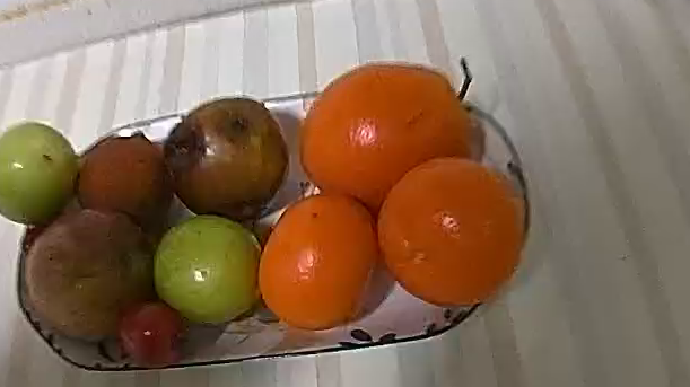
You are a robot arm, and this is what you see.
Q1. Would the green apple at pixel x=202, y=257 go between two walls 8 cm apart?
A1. yes

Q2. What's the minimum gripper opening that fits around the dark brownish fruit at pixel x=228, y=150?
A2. Probably around 5.9 cm.

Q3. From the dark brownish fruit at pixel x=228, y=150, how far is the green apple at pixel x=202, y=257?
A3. Roughly 5.6 cm.

